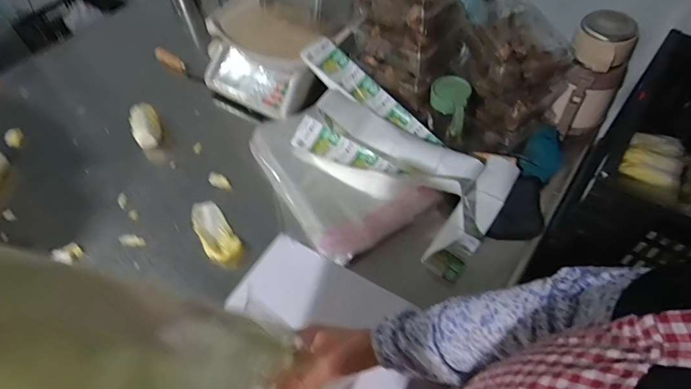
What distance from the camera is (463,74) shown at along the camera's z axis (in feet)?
2.52

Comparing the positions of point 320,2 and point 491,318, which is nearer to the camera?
point 491,318

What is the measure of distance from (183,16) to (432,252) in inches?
38.29

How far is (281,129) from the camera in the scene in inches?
31.21

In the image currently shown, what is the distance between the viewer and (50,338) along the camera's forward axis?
9.51 inches

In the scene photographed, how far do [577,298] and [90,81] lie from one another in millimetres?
2315

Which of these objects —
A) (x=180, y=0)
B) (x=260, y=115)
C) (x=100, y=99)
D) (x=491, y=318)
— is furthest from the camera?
(x=100, y=99)

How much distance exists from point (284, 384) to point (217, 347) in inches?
4.51

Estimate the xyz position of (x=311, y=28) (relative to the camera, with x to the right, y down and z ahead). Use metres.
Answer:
(-0.069, -0.334, 0.825)

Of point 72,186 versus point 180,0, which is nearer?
point 72,186

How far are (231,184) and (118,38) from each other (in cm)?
161.8

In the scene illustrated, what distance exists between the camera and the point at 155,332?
0.30 metres

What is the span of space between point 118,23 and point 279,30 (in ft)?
4.72

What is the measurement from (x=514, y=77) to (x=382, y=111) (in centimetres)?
23.1

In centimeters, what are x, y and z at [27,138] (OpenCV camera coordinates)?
(-67.4, -12.0, 88.0)

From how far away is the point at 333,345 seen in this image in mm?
450

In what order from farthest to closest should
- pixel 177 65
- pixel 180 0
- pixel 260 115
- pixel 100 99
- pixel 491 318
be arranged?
pixel 100 99
pixel 180 0
pixel 177 65
pixel 260 115
pixel 491 318

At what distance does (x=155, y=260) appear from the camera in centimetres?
69.3

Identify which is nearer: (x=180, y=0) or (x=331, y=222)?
(x=331, y=222)

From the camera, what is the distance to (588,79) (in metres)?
0.70

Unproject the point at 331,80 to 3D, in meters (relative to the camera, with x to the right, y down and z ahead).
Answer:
(-0.027, -0.213, 0.764)

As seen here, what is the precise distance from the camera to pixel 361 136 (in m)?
0.72

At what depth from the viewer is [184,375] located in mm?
321
